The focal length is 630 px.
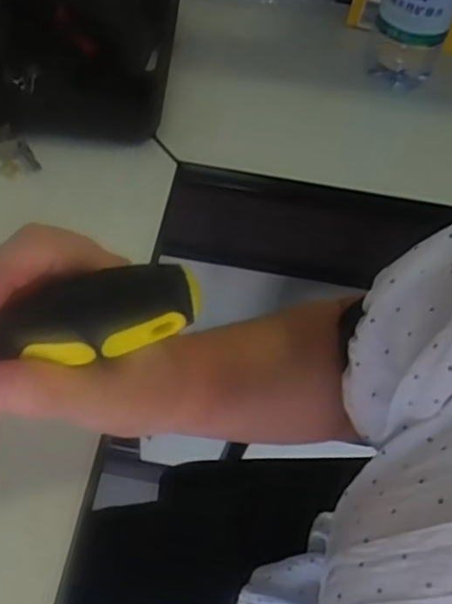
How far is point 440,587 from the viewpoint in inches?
9.97

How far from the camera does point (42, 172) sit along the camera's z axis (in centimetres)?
47.2

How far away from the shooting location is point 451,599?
0.25m

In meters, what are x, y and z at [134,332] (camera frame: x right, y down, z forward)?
(-0.031, 0.010, 0.213)

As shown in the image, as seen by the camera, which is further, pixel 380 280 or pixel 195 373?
pixel 380 280

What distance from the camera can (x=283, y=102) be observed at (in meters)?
0.58

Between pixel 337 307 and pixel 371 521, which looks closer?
pixel 371 521

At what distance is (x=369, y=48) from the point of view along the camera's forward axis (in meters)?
0.60

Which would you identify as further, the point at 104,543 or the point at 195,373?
the point at 104,543

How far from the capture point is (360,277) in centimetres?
61.8

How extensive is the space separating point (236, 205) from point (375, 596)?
32.5 centimetres

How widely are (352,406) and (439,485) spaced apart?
8.0 centimetres

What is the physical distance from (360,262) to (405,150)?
0.352 feet

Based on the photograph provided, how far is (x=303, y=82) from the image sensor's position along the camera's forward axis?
586 millimetres

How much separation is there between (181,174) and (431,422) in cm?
27.9

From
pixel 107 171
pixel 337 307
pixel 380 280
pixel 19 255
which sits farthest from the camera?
pixel 107 171

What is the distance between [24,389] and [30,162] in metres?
0.30

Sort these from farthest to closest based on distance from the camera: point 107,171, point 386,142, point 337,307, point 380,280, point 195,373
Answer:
point 386,142, point 107,171, point 337,307, point 380,280, point 195,373

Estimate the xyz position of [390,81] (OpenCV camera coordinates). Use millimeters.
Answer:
(149, -201, 577)

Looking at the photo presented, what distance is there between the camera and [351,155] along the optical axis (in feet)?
1.85

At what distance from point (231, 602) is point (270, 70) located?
1.587ft

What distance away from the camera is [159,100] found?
506mm

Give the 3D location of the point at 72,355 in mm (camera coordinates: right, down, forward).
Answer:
(-52, 17, 211)
